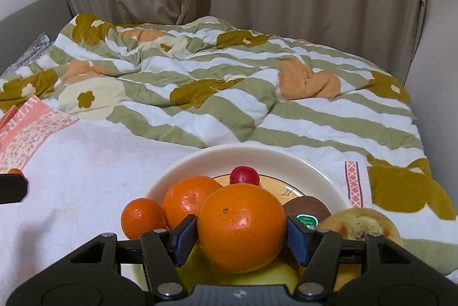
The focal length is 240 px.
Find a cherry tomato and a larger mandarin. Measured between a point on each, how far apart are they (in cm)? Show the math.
Cherry tomato: at (244, 175), depth ≈ 22.9 cm
Larger mandarin: at (190, 201), depth ≈ 18.7 cm
Gap across the image ≈ 4.8 cm
Depth gap = 22.9 - 18.7 = 4.2 cm
Distance = sqrt(gap across the image^2 + depth gap^2) = sqrt(4.8^2 + 4.2^2) = 6.4 cm
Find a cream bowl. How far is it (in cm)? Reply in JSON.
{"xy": [204, 161], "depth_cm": 24.2}
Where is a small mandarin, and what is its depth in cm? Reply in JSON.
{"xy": [144, 218], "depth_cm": 16.4}
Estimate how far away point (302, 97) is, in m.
0.699
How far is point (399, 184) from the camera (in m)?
0.373
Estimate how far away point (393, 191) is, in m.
0.369
